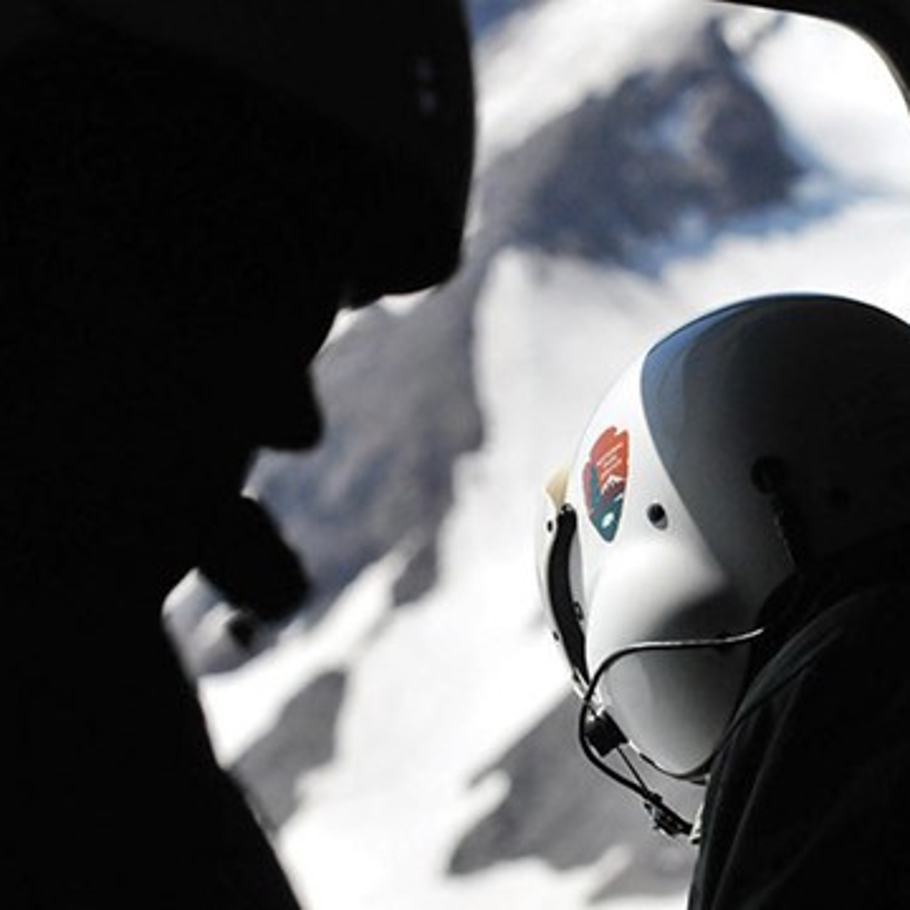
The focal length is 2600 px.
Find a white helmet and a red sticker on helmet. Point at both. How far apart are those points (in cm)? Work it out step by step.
White helmet: pixel (746, 499), depth ≈ 131.3 cm
Red sticker on helmet: pixel (607, 481), depth ≈ 140.3 cm
Offset across the image ≈ 7.4 cm
Depth offset = 140.3 - 131.3 = 9.0 cm
Total distance = √(offset across the image² + depth offset²) = √(7.4² + 9.0²) = 11.7 cm
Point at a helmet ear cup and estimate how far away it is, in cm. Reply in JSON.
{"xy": [666, 676], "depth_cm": 134.8}
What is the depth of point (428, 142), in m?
0.79
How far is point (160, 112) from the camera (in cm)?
75.6
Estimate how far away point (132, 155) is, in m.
0.75
